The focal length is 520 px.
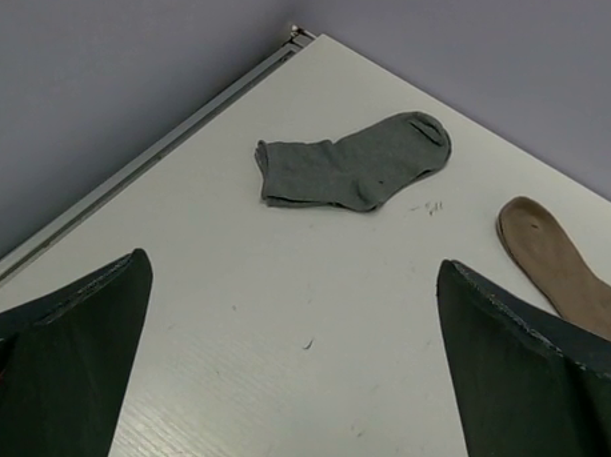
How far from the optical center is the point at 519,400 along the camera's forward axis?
91 mm

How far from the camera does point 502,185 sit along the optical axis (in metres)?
0.601

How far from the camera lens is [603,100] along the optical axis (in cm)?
56.0

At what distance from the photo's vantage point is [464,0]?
1.871 feet

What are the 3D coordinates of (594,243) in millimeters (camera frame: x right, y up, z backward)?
(326, -16, -582)

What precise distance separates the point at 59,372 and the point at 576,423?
0.287ft

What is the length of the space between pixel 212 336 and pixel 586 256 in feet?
1.352

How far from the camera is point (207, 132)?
21.67 inches

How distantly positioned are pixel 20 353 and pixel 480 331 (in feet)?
0.287

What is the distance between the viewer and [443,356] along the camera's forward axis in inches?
18.11

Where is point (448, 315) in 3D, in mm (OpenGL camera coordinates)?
(38, -23, -138)

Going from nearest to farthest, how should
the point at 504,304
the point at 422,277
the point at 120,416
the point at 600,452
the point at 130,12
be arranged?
the point at 600,452 → the point at 504,304 → the point at 120,416 → the point at 130,12 → the point at 422,277

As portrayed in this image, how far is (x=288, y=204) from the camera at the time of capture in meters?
0.517

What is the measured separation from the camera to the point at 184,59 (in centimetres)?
53.5

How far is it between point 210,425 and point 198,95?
0.371 m

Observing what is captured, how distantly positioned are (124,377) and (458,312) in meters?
0.084

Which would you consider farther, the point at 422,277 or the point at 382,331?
the point at 422,277

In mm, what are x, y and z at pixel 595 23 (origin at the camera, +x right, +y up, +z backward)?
(296, 209, -514)

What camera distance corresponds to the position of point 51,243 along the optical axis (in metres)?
0.452

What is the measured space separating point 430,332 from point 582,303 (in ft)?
0.573

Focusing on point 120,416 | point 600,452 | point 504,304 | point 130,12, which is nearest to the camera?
point 600,452

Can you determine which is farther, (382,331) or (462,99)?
(462,99)
